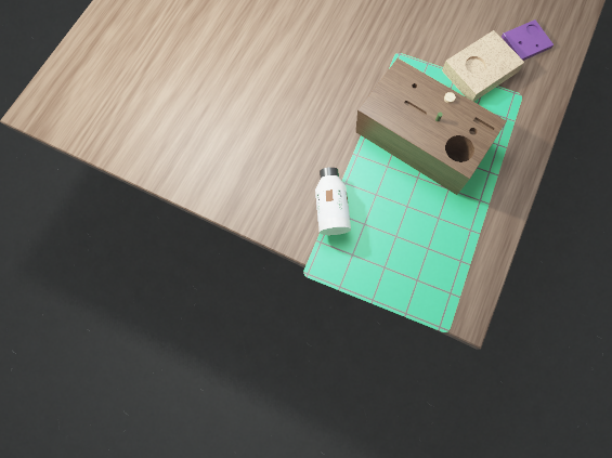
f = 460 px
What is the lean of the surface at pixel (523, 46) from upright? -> 88°
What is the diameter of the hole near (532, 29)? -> 2cm
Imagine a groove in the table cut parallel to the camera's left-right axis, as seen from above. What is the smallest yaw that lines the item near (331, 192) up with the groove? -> 85°
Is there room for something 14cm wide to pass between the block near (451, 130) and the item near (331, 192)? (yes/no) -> No
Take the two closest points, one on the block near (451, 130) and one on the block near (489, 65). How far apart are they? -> 4cm
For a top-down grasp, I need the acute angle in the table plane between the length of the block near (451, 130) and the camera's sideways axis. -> 36°
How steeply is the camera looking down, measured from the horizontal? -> 75°
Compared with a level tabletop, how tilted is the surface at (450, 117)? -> 0°
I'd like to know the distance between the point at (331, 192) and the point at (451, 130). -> 20cm
